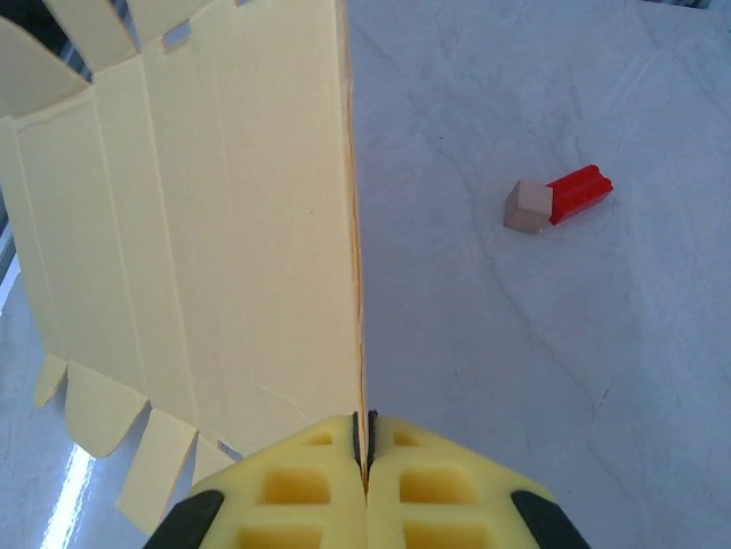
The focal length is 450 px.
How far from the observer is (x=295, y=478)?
7.1 centimetres

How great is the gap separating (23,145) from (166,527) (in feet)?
0.848

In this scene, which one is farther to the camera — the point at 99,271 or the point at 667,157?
the point at 667,157

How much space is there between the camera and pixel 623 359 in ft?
1.149

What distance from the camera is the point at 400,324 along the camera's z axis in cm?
34.5

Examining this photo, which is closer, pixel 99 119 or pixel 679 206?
pixel 99 119

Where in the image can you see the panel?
[230, 229]

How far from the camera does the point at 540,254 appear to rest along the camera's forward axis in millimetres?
386

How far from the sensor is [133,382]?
0.744 feet

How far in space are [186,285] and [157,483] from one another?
93mm

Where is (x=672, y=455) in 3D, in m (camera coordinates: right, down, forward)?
(0.226, 0.130, 0.321)

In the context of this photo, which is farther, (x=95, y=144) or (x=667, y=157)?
(x=667, y=157)

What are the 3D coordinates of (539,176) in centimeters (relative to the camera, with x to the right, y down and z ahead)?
(17.0, -9.4, 42.4)

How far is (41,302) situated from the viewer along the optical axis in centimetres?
26.8

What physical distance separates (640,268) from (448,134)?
0.211m

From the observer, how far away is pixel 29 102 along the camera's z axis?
8.80 inches

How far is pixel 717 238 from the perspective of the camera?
413mm

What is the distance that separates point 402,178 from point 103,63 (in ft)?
0.865

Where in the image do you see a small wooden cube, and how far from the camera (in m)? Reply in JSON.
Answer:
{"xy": [525, 208], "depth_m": 0.369}
